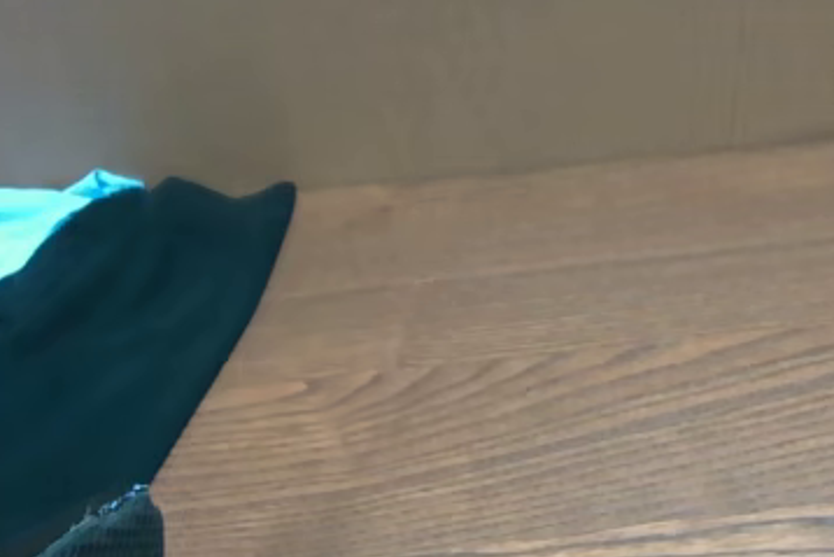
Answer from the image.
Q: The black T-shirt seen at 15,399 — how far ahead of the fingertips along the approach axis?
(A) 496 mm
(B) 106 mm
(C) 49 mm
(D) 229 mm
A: D
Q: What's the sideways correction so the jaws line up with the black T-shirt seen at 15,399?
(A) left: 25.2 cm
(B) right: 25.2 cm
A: A
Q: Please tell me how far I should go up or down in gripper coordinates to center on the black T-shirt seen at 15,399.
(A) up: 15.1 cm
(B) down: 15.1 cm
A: B
